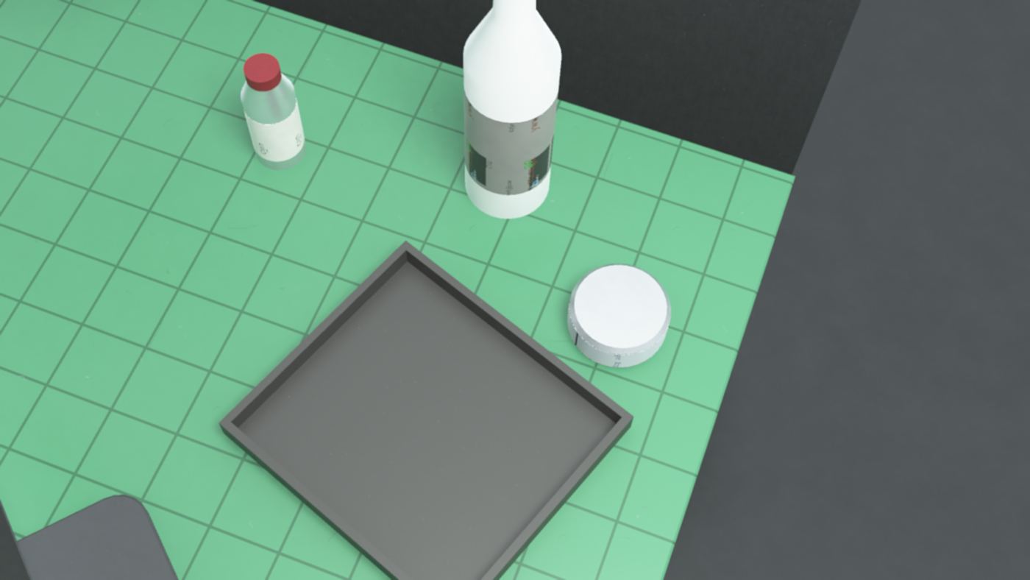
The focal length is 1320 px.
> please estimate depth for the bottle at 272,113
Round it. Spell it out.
one hundred twelve centimetres
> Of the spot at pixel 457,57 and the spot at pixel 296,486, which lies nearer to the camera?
the spot at pixel 296,486
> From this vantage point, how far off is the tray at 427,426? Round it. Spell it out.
one hundred eight centimetres
